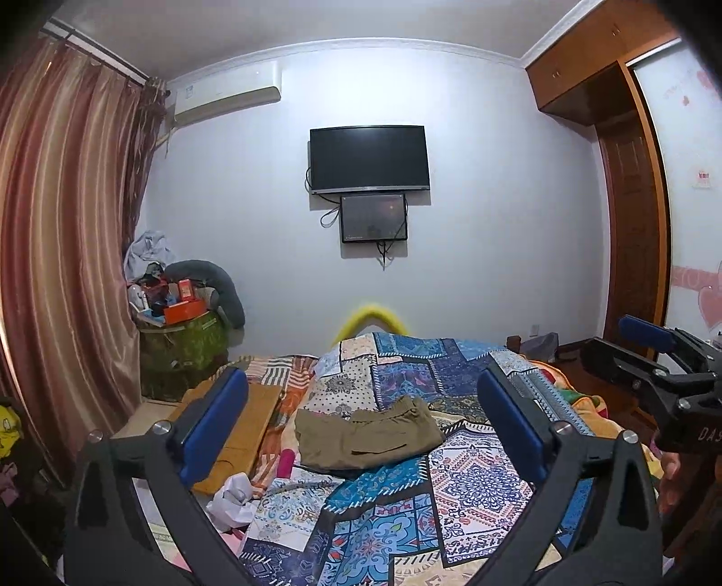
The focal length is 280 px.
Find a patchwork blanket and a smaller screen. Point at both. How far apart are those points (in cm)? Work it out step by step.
Patchwork blanket: at (465, 496), depth ≈ 32.2 cm
Smaller screen: at (373, 217), depth ≈ 160.4 cm
Offset in the image plane ≈ 76.0 cm
Depth offset = 160.4 - 32.2 = 128.2 cm
Straight-line distance = √(offset in the image plane² + depth offset²) = √(76.0² + 128.2²) = 149.0 cm
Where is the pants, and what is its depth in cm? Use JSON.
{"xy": [367, 437], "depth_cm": 54.4}
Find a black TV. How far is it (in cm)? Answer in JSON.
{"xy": [368, 158], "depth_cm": 155.3}
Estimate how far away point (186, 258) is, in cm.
165.5
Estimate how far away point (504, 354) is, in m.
0.84
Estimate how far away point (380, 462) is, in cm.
47.6
